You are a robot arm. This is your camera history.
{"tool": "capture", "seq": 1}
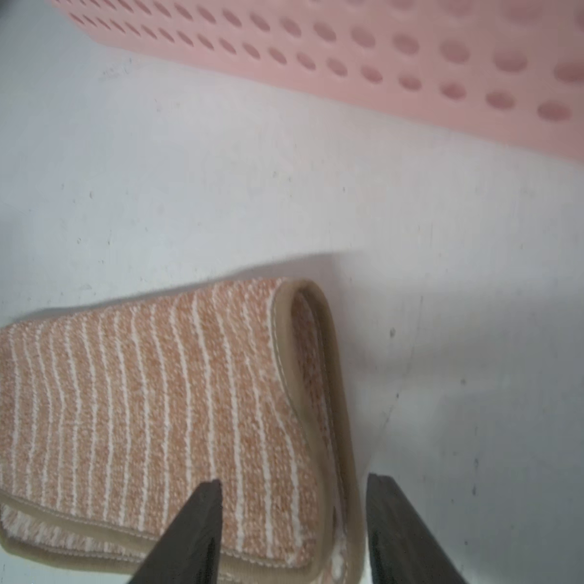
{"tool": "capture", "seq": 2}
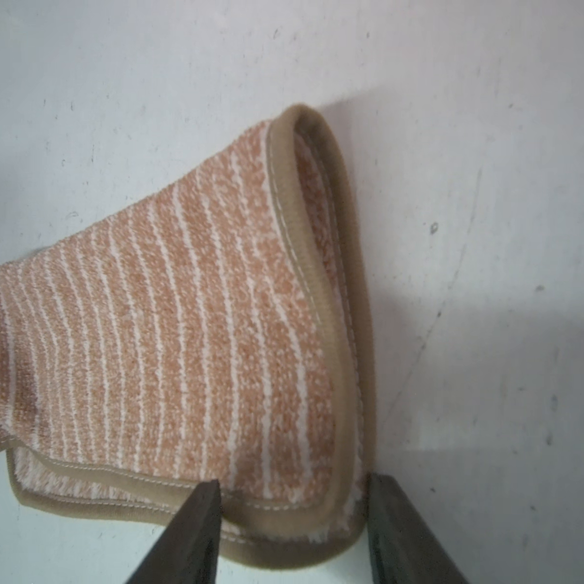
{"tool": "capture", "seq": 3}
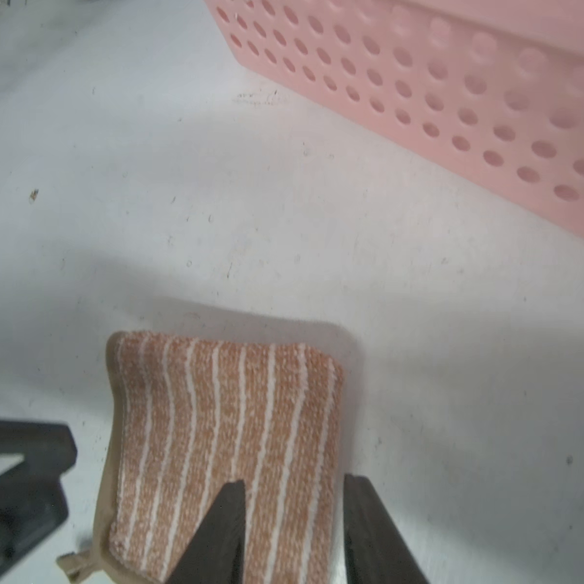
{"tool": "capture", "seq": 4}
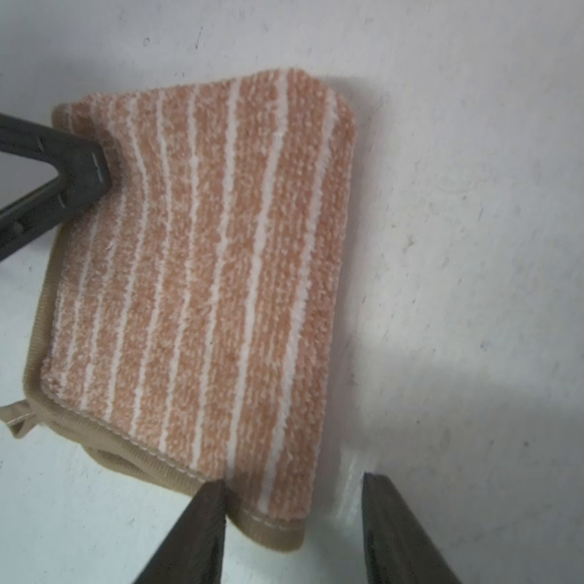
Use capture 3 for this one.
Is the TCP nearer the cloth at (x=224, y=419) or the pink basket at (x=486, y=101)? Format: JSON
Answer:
{"result": "cloth"}
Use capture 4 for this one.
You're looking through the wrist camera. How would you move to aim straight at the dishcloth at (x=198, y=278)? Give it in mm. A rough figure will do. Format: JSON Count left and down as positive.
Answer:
{"left_mm": 23, "down_mm": -46}
